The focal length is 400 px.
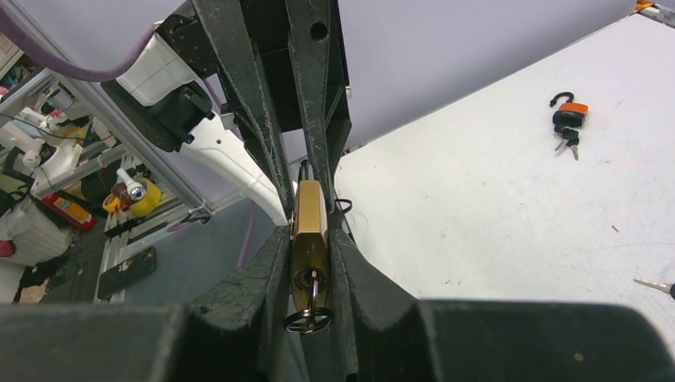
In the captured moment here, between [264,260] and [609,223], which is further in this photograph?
[609,223]

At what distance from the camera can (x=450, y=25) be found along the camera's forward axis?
2.522 feet

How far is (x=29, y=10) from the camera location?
549 millimetres

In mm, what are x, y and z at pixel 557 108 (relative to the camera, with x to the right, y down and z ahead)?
(396, -148, 728)

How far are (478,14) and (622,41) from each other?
0.282 metres

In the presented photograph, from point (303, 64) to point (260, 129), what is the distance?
35 millimetres

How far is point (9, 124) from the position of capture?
3.770 feet

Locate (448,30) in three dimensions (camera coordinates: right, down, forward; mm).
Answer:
(215, -312, 774)

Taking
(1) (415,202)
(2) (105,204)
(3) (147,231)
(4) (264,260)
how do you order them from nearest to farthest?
(4) (264,260) < (1) (415,202) < (3) (147,231) < (2) (105,204)

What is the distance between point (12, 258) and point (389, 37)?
2.573 metres

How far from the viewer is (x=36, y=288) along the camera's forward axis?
2258mm

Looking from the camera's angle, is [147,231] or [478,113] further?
[147,231]

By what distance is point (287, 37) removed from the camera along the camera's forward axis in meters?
0.186

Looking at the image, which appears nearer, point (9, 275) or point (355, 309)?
point (355, 309)

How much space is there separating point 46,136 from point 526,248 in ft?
4.475

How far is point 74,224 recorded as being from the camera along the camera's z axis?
8.019 feet

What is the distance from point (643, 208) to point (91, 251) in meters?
2.633

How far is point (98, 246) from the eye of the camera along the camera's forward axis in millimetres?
2334

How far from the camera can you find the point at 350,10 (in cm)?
69.4

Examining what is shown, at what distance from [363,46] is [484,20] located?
249 millimetres

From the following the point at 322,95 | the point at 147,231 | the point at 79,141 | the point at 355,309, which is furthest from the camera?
the point at 79,141

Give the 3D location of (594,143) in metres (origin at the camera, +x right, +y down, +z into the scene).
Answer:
(0.416, -0.077, 0.658)

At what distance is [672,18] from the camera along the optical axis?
778 millimetres
